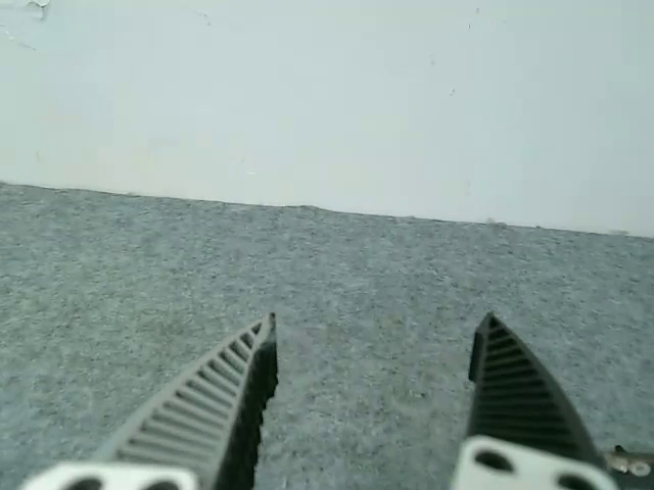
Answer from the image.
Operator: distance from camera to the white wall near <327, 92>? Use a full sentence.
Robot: Looking through the camera, the white wall near <327, 92> is about 354 millimeters away.
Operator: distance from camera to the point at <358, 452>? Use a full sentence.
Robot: Looking through the camera, the point at <358, 452> is about 233 millimeters away.
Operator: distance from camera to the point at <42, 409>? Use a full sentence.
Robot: Looking through the camera, the point at <42, 409> is about 242 millimeters away.
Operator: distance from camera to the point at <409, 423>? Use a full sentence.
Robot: Looking through the camera, the point at <409, 423> is about 246 millimeters away.
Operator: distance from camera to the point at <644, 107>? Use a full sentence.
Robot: Looking through the camera, the point at <644, 107> is about 338 millimeters away.
